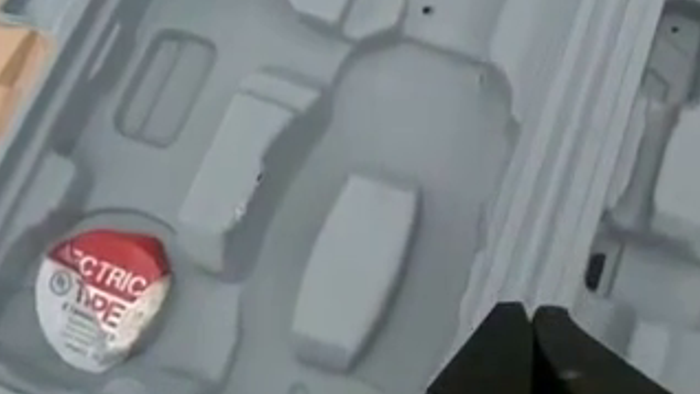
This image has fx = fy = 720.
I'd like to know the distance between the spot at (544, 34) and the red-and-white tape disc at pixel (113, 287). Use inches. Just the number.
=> 5.0
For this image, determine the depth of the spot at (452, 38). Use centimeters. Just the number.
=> 19.6
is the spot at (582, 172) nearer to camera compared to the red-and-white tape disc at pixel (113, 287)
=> yes
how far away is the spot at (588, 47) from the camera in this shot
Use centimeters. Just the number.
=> 17.1
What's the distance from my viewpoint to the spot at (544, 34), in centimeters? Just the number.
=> 18.4
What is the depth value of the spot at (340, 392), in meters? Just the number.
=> 0.174
